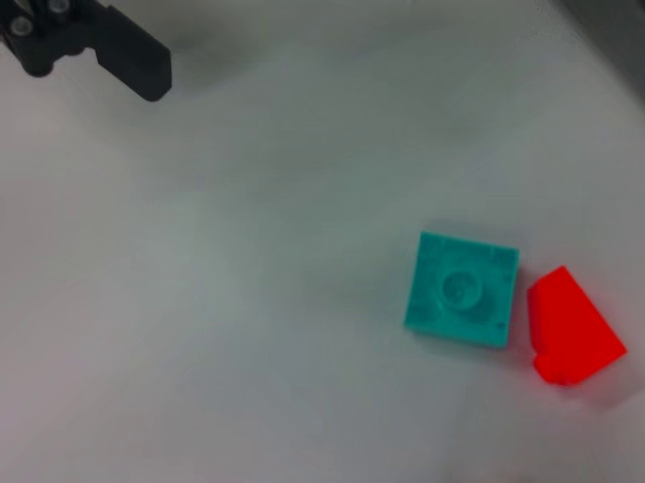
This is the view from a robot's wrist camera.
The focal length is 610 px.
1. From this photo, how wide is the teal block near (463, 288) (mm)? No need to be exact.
About 33 mm
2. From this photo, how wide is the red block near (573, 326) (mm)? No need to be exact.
About 23 mm
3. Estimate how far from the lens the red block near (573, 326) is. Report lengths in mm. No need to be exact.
About 190 mm
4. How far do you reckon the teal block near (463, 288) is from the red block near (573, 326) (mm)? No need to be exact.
About 35 mm
